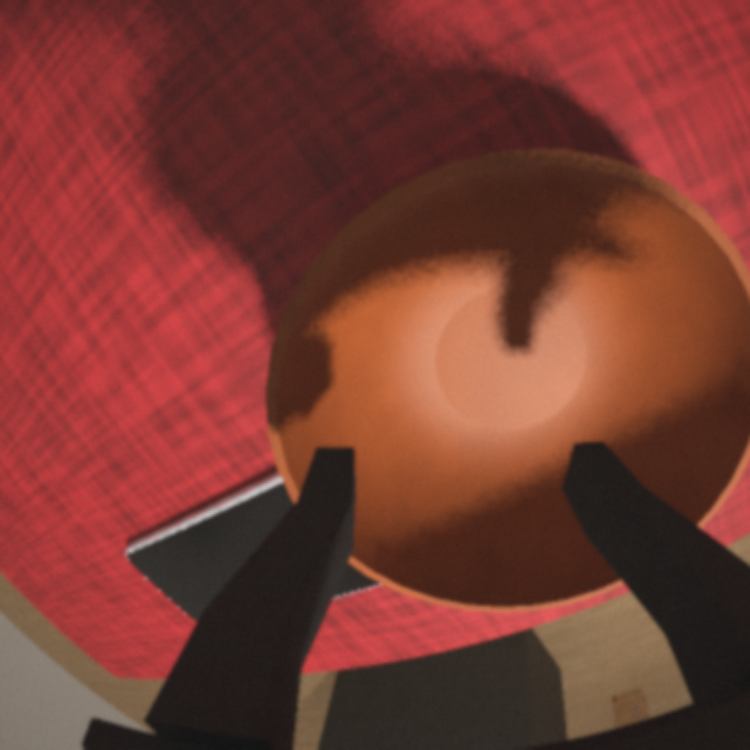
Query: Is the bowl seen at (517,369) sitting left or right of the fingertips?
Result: right
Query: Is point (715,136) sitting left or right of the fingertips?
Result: right
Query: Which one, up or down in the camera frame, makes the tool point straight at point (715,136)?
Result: up
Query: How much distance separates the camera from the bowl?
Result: approximately 15.3 cm
